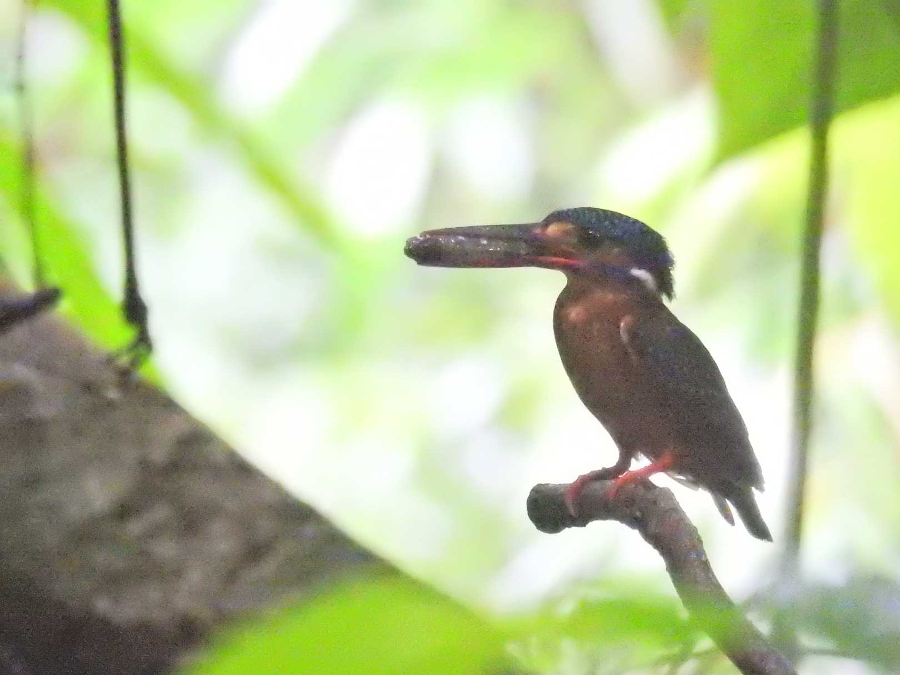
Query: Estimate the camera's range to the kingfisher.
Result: About 48.9 centimeters from the camera.
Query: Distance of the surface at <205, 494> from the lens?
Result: Looks like 59.7 centimeters.
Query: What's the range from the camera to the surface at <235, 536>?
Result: It's about 58.0 centimeters away.
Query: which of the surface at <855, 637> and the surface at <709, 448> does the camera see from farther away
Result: The surface at <709, 448> is further away.
